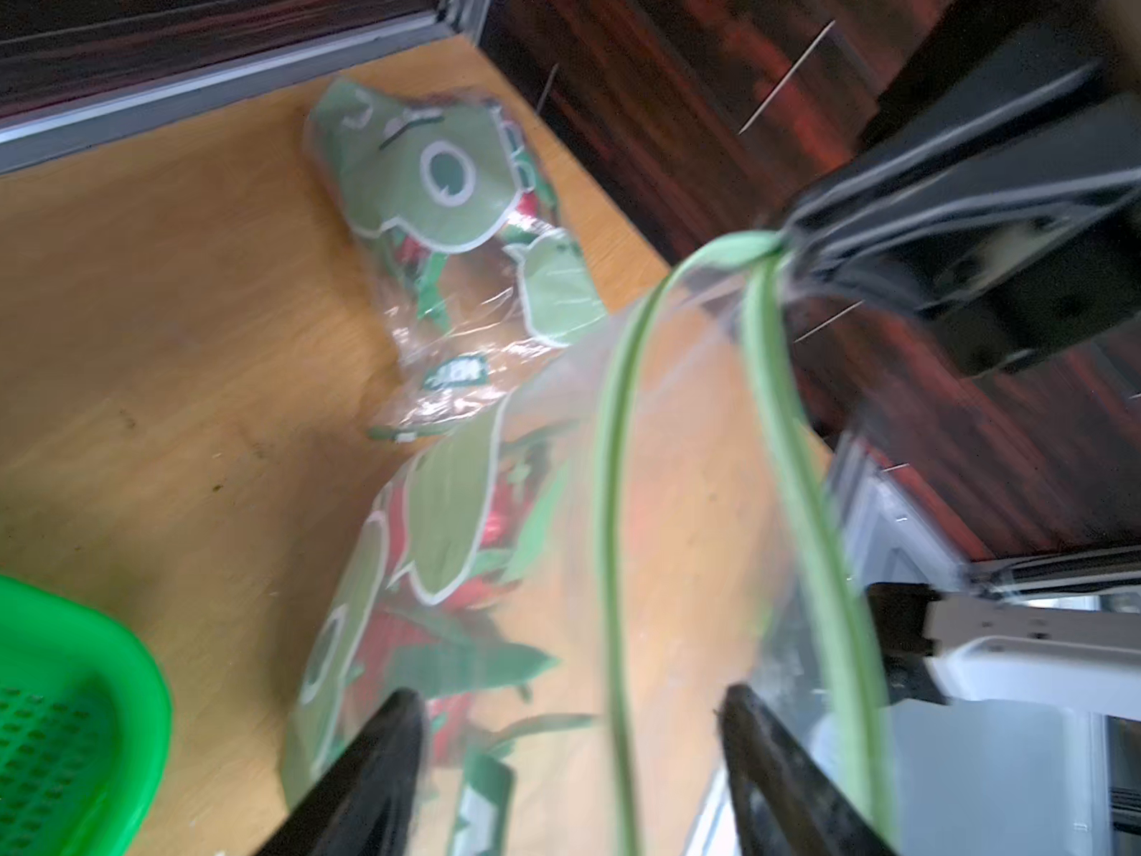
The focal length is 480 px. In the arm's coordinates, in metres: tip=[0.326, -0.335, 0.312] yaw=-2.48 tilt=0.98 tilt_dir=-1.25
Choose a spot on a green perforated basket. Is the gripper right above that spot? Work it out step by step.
Green perforated basket: at (11, 697)
Going straight down, the gripper lands at: (562, 708)
Offset right in the picture ~ -0.185 m
Offset up in the picture ~ -0.004 m
Picture right, in the arm's axes = (cos(yaw), sin(yaw)) = (cos(-2.48), sin(-2.48)) = (-0.789, -0.614)
Picture up, in the arm's axes = (-sin(yaw), cos(yaw)) = (0.614, -0.789)
Move = offset right * picture right + offset up * picture up = -0.185 * (-0.789, -0.614) + (-0.004) * (0.614, -0.789) = (0.144, 0.117) m
Goal = tip + move = (0.326, -0.335) + (0.144, 0.117) = (0.470, -0.218) m
Distance to move = sqrt(0.144**2 + 0.117**2) = 0.186 m
Lined up (within 0.02 m)? 0.186 >= 0.02, so no
